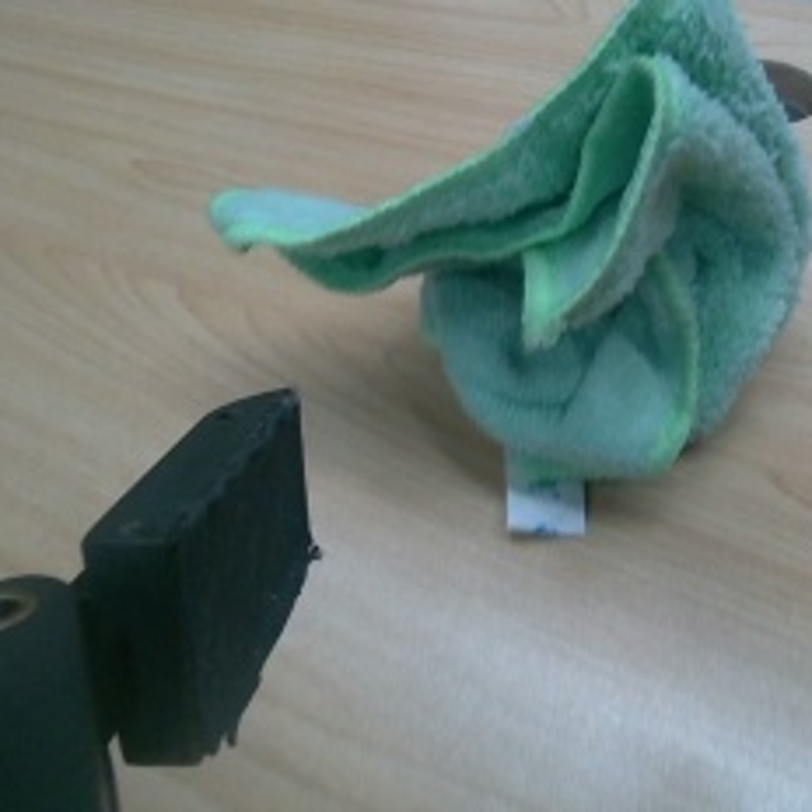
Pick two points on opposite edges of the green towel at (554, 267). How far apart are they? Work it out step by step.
True size ≈ 8.2 cm
Edge pixels: (492, 149), (661, 468)
Apparent size = √((661 - 492)² + (468 - 149)²) = 361 px
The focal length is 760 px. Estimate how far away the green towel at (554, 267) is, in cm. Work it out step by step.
Distance = focal length · true size / apparent size = 760 · 8.2 / 361 = 17.3 cm
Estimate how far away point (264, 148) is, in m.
0.31
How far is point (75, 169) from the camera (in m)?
0.31
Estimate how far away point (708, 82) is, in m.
0.16
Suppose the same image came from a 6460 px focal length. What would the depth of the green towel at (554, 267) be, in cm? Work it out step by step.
Distance = focal length · true size / apparent size = 6460 · 8.2 / 361 = 146.7 cm
